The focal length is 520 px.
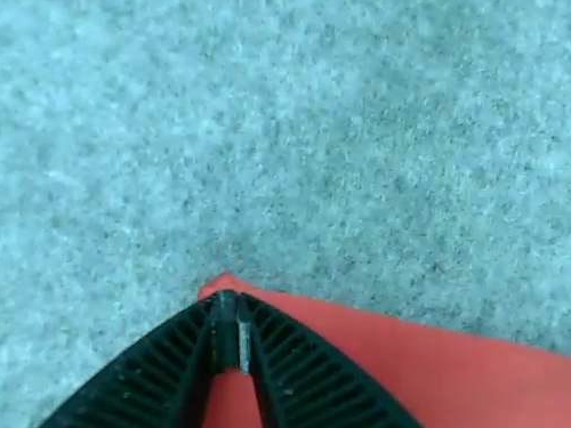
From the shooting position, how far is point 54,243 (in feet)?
0.383

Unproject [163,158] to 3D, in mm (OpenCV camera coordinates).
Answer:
(-29, -13, 122)

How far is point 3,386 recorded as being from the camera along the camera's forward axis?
11.6 cm

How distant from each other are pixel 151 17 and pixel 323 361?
85 mm

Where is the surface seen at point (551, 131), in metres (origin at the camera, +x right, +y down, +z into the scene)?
(0.074, -0.023, 0.150)

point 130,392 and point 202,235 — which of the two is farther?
point 202,235

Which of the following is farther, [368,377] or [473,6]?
[473,6]

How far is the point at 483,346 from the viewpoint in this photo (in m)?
0.142

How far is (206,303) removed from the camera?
0.120m

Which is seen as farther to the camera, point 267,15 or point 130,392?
point 267,15

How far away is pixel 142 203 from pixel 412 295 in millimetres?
76

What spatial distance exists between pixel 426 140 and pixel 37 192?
9.8cm

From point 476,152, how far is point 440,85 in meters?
0.021

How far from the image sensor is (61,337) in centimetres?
11.9

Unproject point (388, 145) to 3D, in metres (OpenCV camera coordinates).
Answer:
(0.027, -0.018, 0.138)

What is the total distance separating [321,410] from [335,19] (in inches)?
3.59

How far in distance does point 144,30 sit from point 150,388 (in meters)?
0.078

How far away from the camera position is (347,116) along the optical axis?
0.134m

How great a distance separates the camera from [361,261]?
139mm

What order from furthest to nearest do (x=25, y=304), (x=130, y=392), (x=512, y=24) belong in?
(x=512, y=24) > (x=25, y=304) > (x=130, y=392)

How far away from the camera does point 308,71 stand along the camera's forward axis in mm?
130

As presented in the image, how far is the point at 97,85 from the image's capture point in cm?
11.6

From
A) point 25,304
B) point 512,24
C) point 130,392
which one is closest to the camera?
point 130,392
